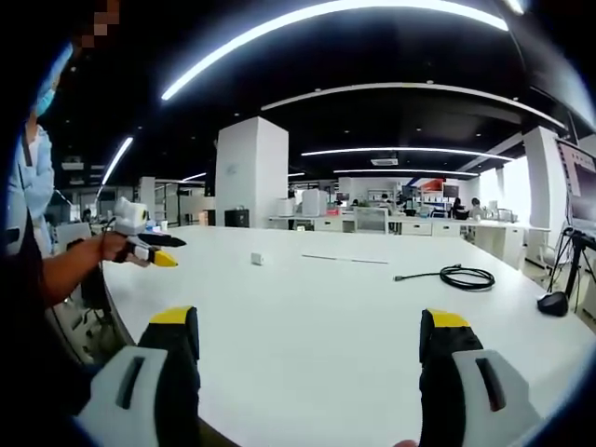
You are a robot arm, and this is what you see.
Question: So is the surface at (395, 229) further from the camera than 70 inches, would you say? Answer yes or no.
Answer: yes

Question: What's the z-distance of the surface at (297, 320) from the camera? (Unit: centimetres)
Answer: 27.7 centimetres

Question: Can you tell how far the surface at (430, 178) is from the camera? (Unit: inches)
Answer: 218.2 inches

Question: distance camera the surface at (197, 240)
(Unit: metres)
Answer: 0.986 metres

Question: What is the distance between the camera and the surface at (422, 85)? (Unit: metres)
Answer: 1.884 metres

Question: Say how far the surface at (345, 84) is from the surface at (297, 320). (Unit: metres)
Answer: 3.044 metres

